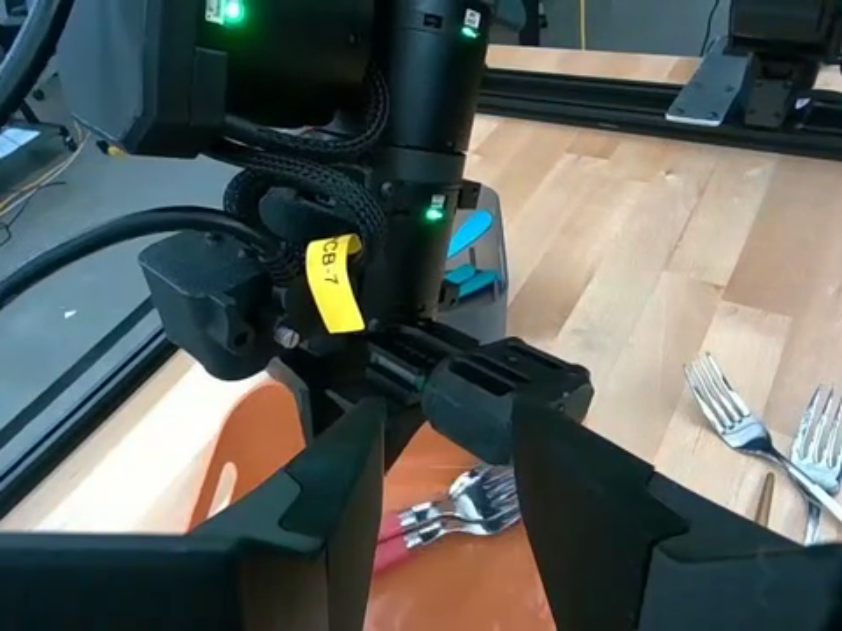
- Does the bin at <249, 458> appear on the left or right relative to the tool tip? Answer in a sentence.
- The side of the gripper that the bin at <249, 458> is on is the left.
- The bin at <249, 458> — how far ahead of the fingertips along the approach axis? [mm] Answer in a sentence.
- To be level with the bin at <249, 458>, the gripper must still advance 214 millimetres.
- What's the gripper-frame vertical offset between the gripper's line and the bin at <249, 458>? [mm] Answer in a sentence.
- Looking through the wrist camera, the vertical separation between the gripper's forward line and the bin at <249, 458> is 151 millimetres down.
